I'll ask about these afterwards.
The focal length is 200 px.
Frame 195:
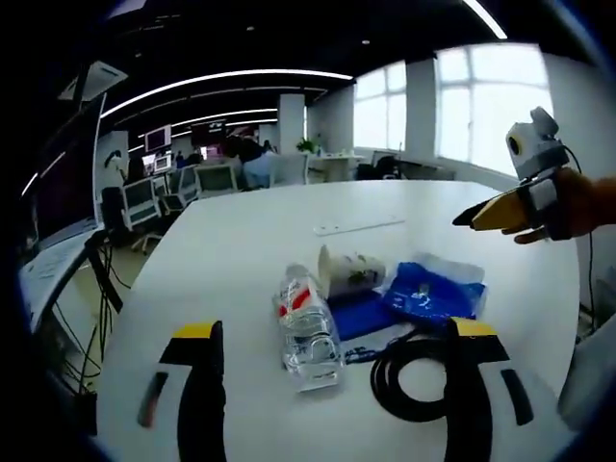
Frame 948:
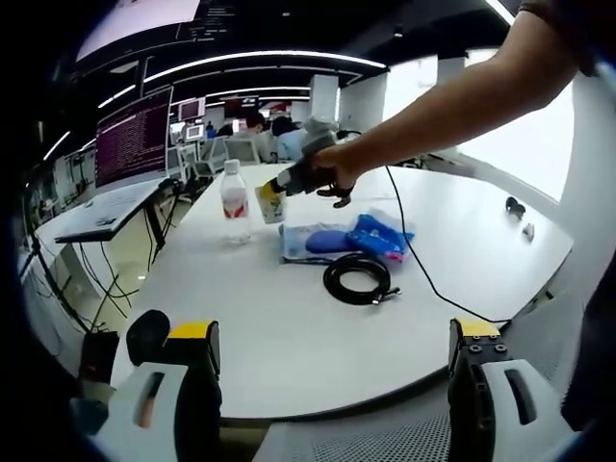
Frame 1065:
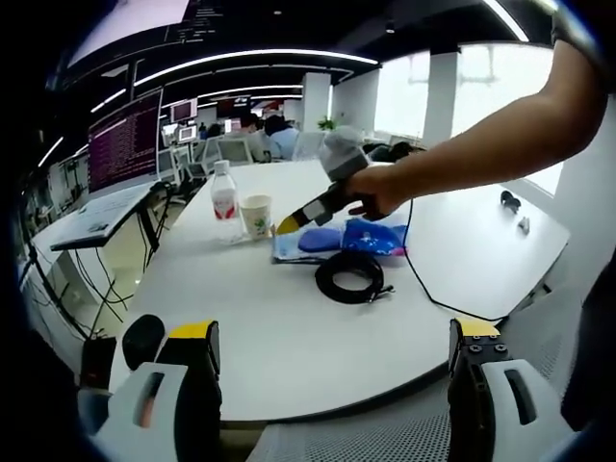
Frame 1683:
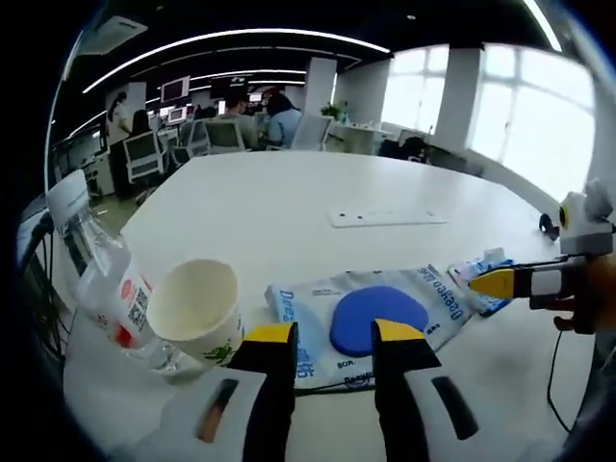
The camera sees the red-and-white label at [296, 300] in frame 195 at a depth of 20.4 cm.
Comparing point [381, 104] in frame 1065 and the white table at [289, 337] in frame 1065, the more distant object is point [381, 104] in frame 1065.
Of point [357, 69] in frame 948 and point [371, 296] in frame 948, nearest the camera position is point [371, 296] in frame 948.
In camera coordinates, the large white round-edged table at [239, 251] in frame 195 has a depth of 41.7 cm.
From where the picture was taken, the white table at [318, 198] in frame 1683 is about 44.1 cm away.
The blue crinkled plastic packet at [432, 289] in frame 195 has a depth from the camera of 24.3 cm.
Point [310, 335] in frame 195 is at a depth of 18.1 cm.
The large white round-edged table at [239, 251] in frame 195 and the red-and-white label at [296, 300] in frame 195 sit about 26.8 cm from each other.
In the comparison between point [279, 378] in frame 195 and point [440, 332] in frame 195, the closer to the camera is point [279, 378] in frame 195.
